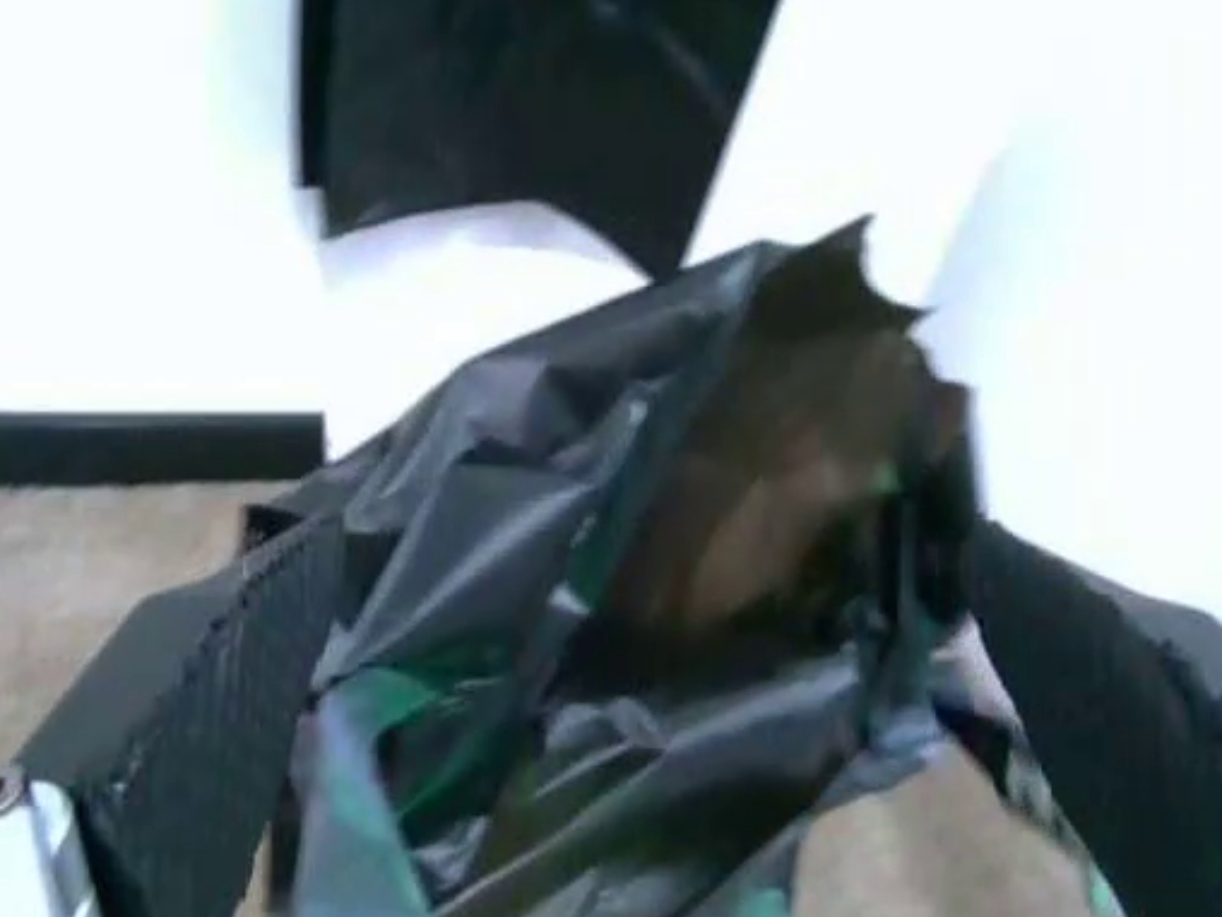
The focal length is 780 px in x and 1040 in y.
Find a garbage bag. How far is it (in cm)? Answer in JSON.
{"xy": [576, 85], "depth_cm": 52.4}
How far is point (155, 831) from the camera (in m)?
0.08
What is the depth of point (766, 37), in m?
0.50
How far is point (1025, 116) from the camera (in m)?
0.74
